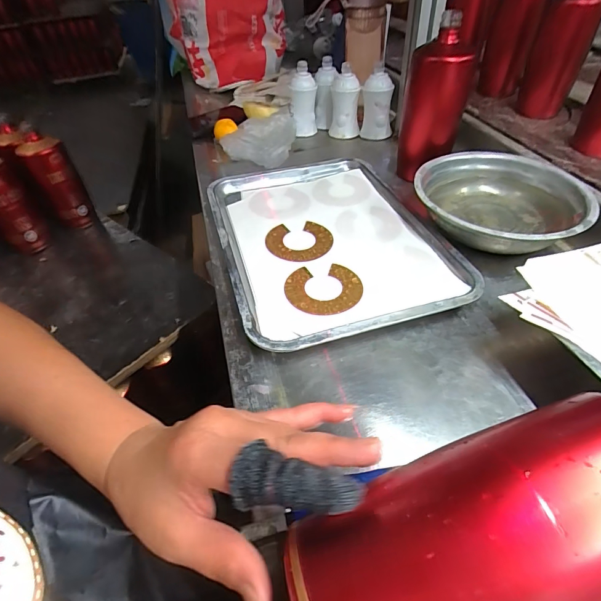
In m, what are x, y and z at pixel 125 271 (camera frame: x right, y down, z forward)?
(-0.332, -0.056, 0.707)

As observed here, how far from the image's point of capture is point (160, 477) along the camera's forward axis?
0.189 metres

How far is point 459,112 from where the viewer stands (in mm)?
552

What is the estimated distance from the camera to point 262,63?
0.965m

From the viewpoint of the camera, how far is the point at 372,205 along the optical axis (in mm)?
521

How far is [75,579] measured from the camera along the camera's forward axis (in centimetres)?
23.2

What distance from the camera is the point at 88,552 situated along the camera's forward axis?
236mm

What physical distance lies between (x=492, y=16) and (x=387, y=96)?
30.0cm

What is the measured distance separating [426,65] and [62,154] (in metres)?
0.679

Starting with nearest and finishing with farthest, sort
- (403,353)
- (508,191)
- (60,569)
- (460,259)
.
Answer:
(60,569) < (403,353) < (460,259) < (508,191)

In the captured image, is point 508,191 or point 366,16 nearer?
point 508,191

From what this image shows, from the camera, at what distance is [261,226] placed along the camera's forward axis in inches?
19.91

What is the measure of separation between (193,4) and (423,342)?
3.075ft

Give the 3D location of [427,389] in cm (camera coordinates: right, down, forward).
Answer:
(11.2, 7.8, 32.8)

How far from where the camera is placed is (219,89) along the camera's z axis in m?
0.940

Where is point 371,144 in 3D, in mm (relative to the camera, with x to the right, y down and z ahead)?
(136, -298, 711)

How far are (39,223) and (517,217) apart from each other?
88.3 centimetres

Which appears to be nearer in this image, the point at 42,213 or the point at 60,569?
the point at 60,569

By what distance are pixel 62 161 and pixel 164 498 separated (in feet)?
2.549

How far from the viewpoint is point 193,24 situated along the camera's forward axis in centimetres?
90.0

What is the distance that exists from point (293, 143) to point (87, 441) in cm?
60.1

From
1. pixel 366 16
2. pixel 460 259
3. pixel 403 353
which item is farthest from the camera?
pixel 366 16
